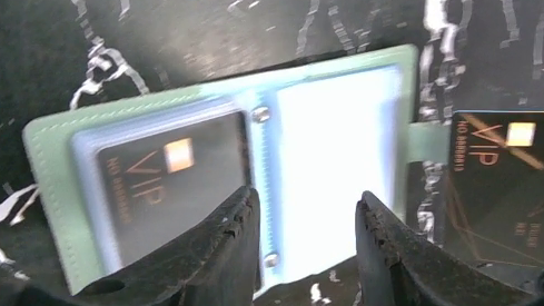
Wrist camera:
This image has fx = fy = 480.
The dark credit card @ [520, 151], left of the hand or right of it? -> Right.
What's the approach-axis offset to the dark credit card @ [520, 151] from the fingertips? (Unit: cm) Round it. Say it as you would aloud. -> Three centimetres.
